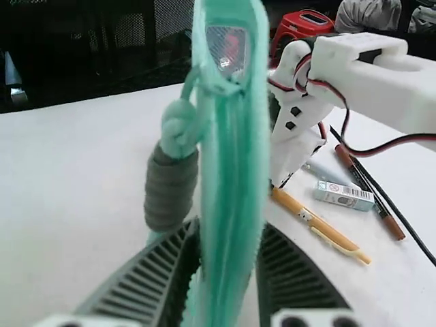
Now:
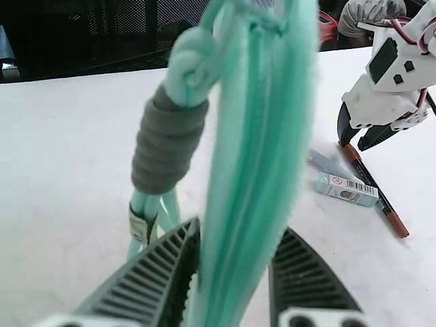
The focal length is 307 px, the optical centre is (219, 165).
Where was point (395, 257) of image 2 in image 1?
[392, 259]
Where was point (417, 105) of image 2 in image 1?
moved
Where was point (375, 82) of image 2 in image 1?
moved
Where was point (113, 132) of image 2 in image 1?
[120, 153]
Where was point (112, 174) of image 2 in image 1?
[121, 194]
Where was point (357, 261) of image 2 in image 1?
[355, 264]
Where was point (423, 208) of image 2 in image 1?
[418, 210]
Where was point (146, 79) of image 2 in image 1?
[148, 98]
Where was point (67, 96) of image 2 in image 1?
[75, 120]
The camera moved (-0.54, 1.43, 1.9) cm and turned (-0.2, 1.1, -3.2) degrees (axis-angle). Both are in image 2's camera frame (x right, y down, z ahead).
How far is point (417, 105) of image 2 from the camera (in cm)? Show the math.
In image 1: it moved, so can't triangulate
Depth ≈ 29.8 cm
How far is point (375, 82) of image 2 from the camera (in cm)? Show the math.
In image 1: it moved, so can't triangulate
Depth ≈ 29.4 cm
